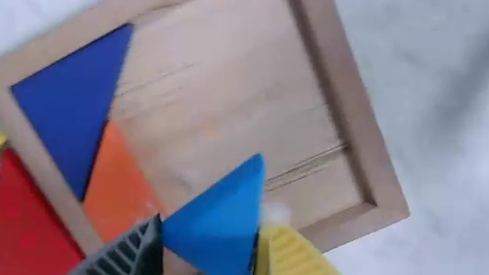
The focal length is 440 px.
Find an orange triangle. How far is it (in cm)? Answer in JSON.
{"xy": [118, 195], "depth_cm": 17.1}
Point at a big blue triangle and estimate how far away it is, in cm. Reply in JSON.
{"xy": [76, 101], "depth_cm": 16.2}
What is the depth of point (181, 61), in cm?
16.0
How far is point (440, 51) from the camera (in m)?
0.16
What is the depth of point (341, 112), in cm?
16.3
